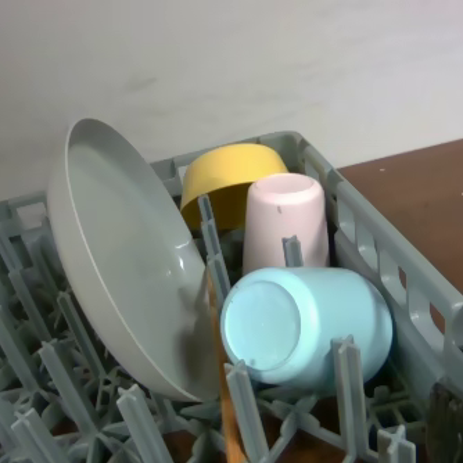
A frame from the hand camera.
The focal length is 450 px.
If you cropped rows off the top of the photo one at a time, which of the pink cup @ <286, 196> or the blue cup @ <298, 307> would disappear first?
the pink cup
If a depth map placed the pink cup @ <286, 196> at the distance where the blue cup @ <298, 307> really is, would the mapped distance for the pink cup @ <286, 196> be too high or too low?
too low
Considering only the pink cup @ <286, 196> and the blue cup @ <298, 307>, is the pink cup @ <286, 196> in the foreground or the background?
the background
